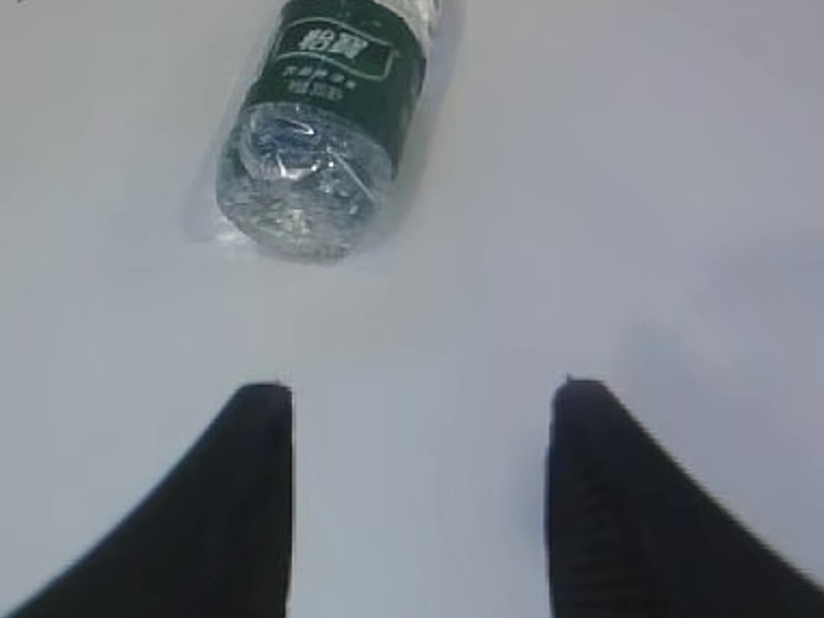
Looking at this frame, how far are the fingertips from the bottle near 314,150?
Looks like 0.247 m.

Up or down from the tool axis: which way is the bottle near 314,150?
Go down.

